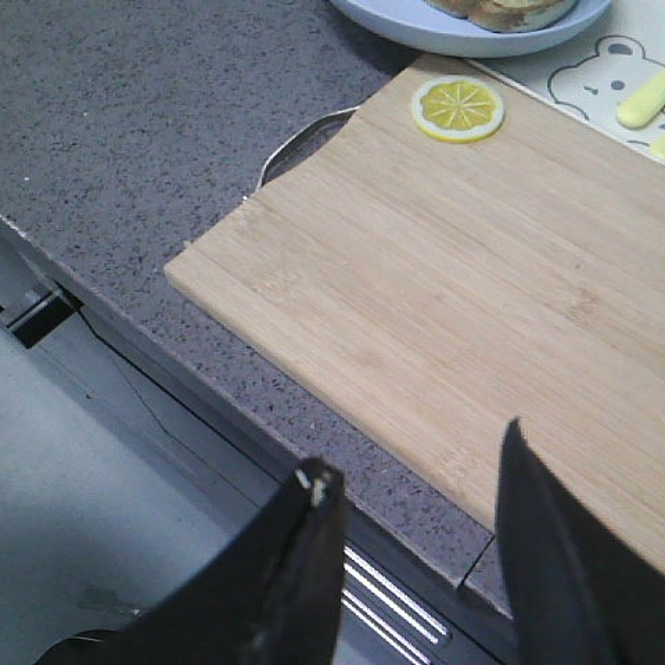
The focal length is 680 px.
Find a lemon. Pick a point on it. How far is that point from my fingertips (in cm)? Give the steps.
Where the fingertips would meet: at (421, 503), depth ≈ 11.7 cm
Lemon: at (456, 110), depth ≈ 42.5 cm
Forward = object depth - fingertip depth = 42.5 - 11.7 = 30.8 cm
Right of the fingertips ≈ 2.9 cm
Down from the fingertips ≈ -16.0 cm
Distance = √(forward² + right² + down²) = √(30.8² + 2.9² + (-16.0)²) = 34.8 cm
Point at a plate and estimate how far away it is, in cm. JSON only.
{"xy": [413, 24], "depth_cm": 41.7}
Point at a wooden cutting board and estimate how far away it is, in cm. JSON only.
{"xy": [534, 273], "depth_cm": 36.5}
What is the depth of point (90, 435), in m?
1.022
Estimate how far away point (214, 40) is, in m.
0.483
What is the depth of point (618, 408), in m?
0.325
